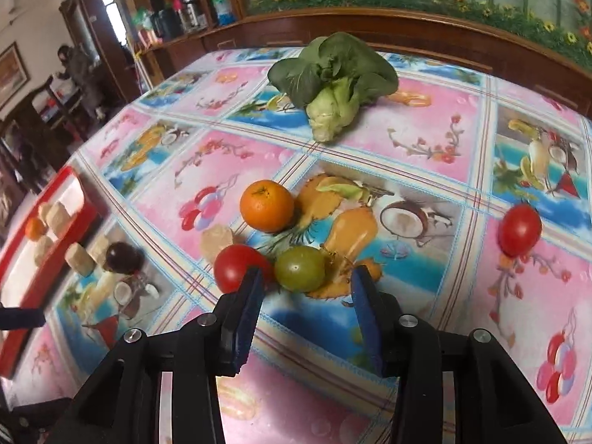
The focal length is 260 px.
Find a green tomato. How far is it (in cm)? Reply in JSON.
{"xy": [300, 269], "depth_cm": 12.5}
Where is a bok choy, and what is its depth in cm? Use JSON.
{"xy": [336, 85], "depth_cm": 20.4}
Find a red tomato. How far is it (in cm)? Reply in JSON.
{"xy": [236, 267], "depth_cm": 12.5}
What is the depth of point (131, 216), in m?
0.20
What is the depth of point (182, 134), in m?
0.28
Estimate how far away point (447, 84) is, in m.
0.23
